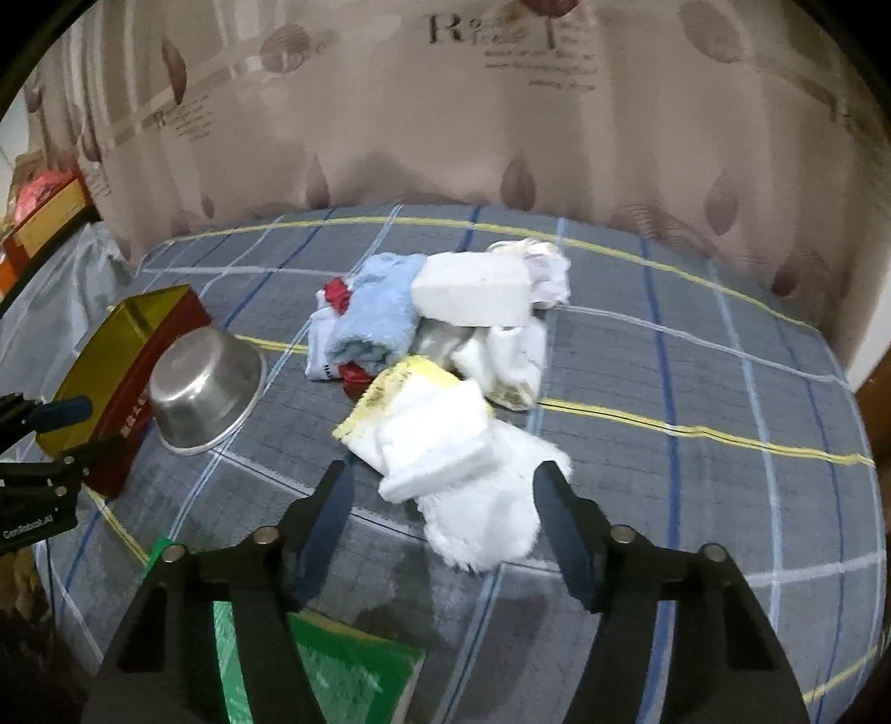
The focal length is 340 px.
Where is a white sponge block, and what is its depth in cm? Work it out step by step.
Location: (473, 289)
Edges: (410, 289), (532, 289)
Span in pixels = 532 - 410 = 122 px
Actual span ≈ 6.9 cm
Distance = focal length · actual span / span in pixels = 340 · 6.9 / 122 = 19.2 cm
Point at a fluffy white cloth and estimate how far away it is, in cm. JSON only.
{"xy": [479, 501], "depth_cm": 15.1}
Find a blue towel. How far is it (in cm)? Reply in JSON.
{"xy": [373, 317], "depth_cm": 20.3}
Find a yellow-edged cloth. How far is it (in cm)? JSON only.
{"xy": [412, 378], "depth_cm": 20.3}
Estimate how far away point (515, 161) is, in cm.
33.6
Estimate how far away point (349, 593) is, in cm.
15.3
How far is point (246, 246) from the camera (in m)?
0.417
